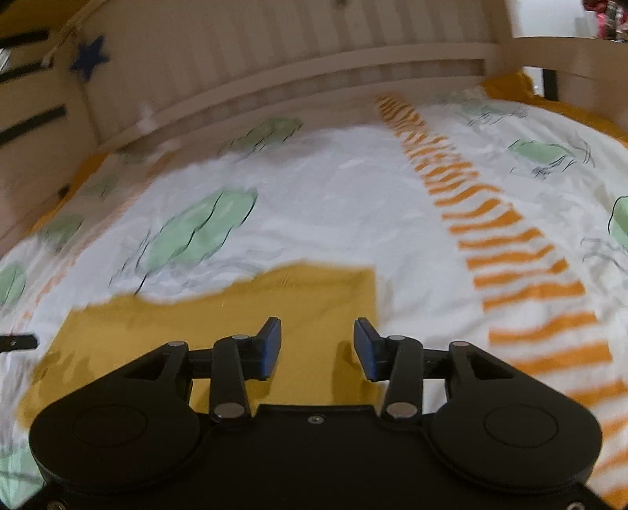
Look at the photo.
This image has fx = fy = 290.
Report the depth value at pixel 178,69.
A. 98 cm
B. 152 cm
A.
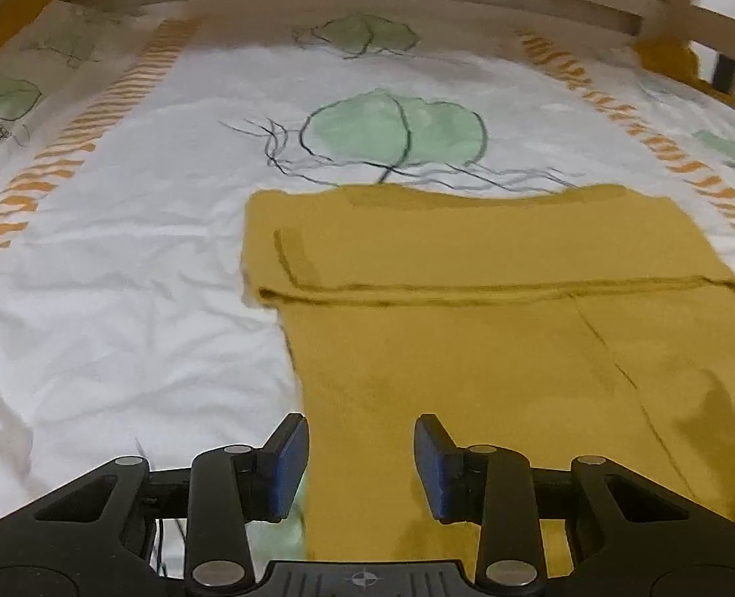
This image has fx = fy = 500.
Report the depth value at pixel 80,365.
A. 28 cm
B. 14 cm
A.
